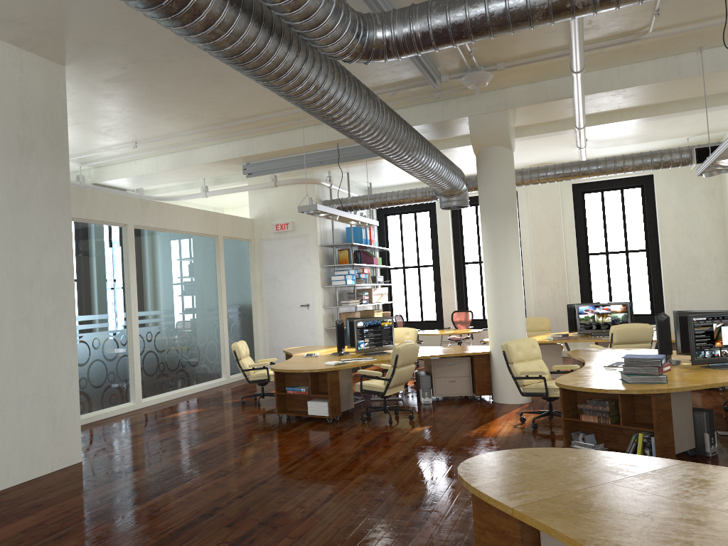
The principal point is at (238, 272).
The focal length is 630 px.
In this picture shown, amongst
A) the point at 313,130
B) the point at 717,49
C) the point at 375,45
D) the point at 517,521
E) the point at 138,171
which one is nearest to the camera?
the point at 517,521

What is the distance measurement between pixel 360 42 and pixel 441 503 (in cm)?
356

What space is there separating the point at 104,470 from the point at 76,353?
132 cm

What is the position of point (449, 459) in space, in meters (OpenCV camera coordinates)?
(2.09, 1.85, 6.24)

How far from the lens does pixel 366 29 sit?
443 centimetres

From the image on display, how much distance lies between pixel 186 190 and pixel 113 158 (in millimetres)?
3299

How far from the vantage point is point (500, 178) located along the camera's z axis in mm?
9093

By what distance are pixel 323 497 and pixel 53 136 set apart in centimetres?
465

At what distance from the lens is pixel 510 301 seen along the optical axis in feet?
29.6

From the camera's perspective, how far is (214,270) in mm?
12843

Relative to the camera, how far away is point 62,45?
259 inches

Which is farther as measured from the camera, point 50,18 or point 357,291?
point 357,291

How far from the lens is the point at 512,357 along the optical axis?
761cm

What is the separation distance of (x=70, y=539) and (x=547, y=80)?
811 centimetres

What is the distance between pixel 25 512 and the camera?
532 cm

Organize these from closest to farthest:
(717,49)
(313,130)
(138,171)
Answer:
(717,49) → (313,130) → (138,171)

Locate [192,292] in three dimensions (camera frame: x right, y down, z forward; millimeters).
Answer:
(-876, 374, 12071)

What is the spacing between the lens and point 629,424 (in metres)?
5.71

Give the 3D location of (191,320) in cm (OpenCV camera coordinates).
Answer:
(-88, 90, 1198)

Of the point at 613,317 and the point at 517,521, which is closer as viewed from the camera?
the point at 517,521

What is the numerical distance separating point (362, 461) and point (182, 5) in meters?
4.67

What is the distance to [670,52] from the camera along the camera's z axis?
7.74 meters

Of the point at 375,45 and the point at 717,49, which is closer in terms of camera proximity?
the point at 375,45
